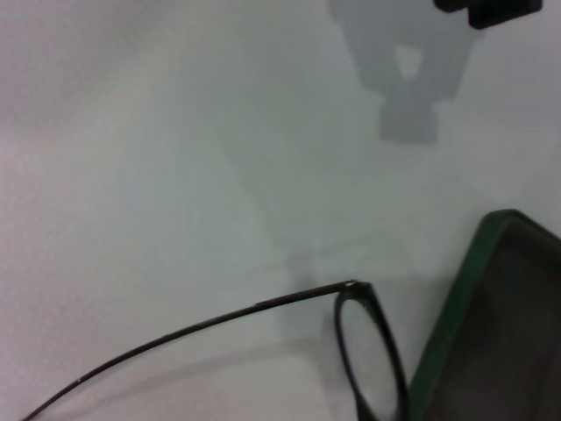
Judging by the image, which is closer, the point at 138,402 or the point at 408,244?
the point at 138,402

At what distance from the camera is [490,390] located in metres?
0.25

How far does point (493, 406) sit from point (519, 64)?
6.79 inches

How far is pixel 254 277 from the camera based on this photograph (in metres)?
0.23

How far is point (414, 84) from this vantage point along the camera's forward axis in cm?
25.8

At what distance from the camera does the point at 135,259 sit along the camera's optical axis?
0.694 feet

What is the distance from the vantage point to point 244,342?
22.4 centimetres

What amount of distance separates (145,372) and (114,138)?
9.3 cm

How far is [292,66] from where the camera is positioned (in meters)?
0.24

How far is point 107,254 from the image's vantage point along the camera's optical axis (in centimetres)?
20.8

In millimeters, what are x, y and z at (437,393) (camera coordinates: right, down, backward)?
(67, 81, -238)

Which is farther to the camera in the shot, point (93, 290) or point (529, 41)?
point (529, 41)

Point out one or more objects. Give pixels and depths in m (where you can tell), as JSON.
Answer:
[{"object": "open green glasses case", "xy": [490, 324]}, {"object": "black glasses", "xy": [364, 351]}, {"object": "pale bench", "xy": [157, 175], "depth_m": 0.216}]

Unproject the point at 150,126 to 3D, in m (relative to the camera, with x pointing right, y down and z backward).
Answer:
(-0.055, -0.035, -0.217)

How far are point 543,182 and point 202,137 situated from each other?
181 mm

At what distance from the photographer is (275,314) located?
0.751 ft

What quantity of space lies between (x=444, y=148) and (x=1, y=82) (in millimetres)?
196
